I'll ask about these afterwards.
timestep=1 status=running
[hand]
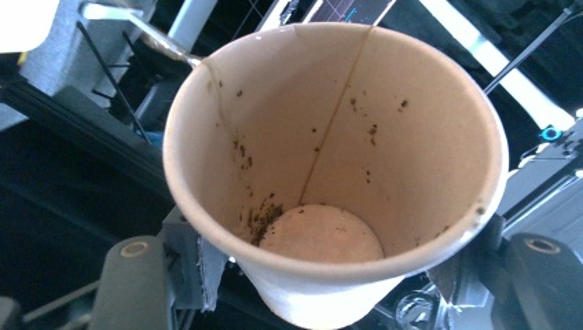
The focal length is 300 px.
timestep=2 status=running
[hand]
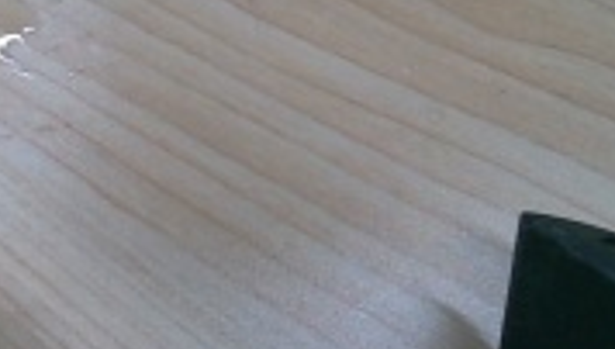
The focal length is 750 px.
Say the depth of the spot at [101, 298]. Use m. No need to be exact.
0.1
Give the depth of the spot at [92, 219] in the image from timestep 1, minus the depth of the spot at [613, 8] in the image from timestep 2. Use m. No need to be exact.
0.9
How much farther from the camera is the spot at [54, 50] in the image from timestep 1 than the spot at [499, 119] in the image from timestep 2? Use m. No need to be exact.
1.3
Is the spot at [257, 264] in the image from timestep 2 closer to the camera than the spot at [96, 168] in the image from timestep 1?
Yes.
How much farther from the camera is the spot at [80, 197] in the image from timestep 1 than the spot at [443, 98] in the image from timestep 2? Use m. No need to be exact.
1.0
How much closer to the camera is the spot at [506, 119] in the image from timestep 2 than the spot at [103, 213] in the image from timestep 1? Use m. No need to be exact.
1.0
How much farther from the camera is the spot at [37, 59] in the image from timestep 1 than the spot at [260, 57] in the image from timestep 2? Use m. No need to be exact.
1.2
